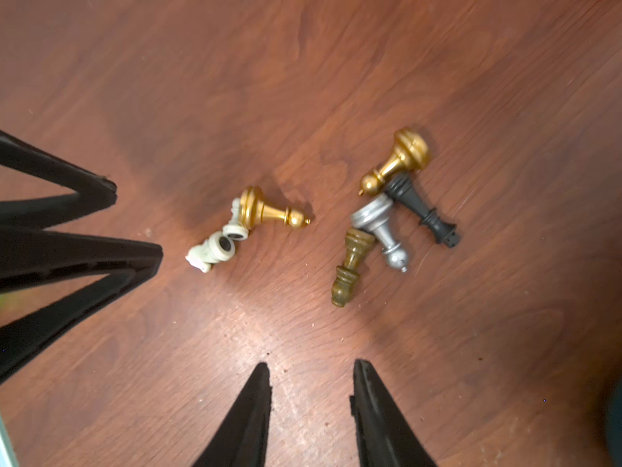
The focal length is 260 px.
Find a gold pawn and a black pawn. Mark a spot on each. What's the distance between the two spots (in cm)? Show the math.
Gold pawn: at (256, 211), depth ≈ 15.4 cm
Black pawn: at (399, 188), depth ≈ 14.5 cm
Offset across the image ≈ 8.2 cm
Depth offset = 15.4 - 14.5 = 0.9 cm
Total distance = √(offset across the image² + depth offset²) = √(8.2² + 0.9²) = 8.2 cm
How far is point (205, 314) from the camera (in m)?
0.170
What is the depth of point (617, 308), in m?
0.134
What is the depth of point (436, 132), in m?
0.159
